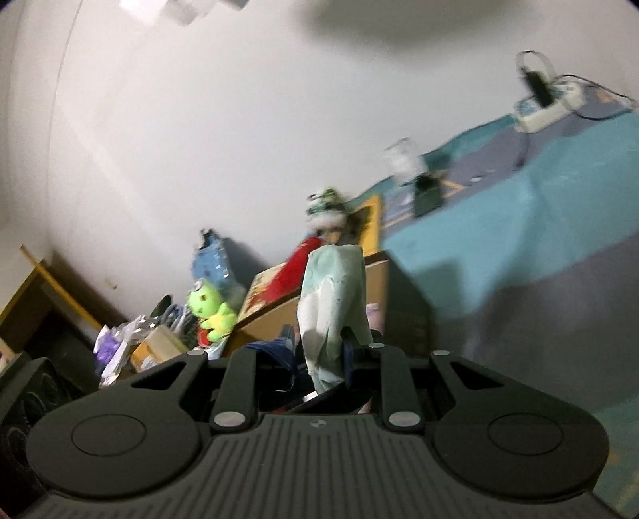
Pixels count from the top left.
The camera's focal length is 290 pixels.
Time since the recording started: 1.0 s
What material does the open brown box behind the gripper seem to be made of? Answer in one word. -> Cardboard
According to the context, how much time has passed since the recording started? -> 1.0 s
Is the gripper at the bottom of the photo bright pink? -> No, the gripper is black.
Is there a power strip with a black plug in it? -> Yes, a white power strip has a black plug in it.
How far does the spot at (210,97) sit from the green plush @ (210,307)? Roughly is fine. -> About 58 centimetres.
